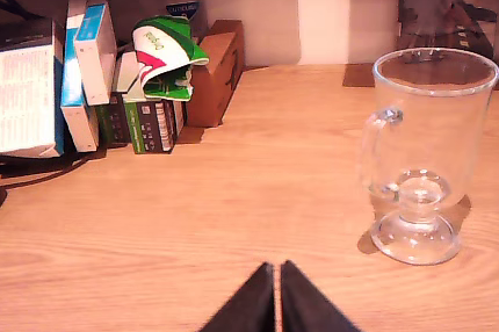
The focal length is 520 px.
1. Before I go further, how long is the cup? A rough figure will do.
13cm.
